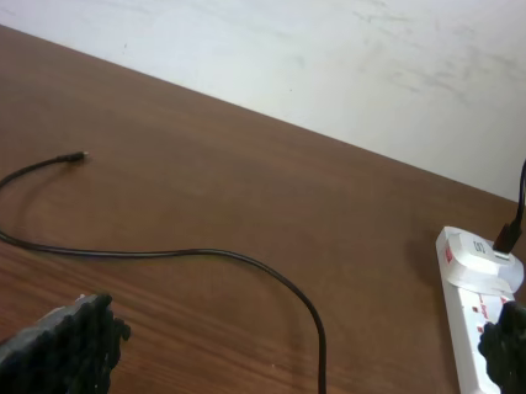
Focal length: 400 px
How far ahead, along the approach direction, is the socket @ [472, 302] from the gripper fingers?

Still 0.20 m.

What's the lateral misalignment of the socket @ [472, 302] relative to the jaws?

From here, 0.14 m to the right.

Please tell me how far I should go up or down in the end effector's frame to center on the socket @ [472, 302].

The gripper should go 0.18 m down.

